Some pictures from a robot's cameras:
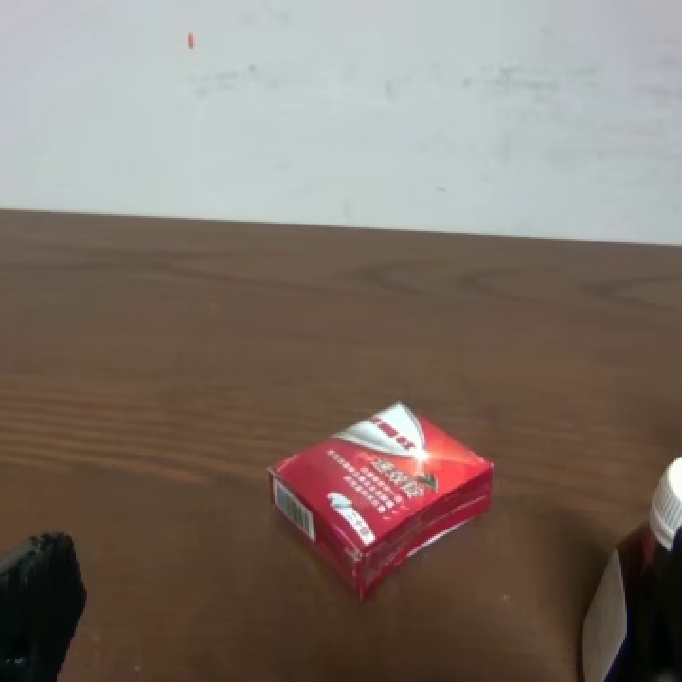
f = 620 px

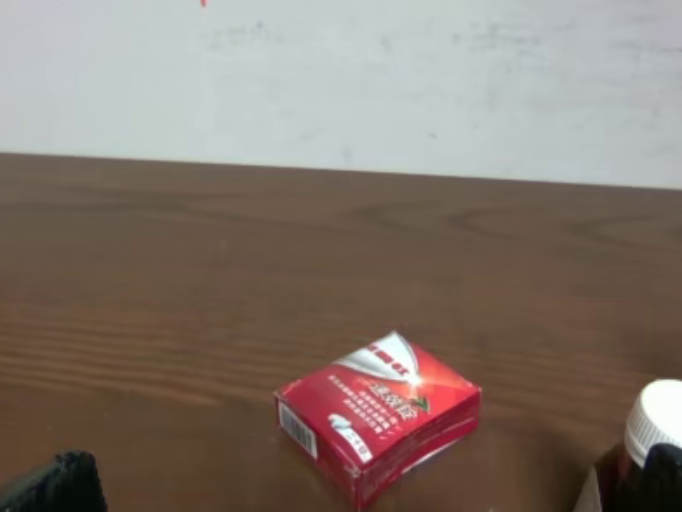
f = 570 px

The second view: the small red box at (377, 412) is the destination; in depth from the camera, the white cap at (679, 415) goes farther
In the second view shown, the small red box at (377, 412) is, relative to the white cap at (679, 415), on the left.
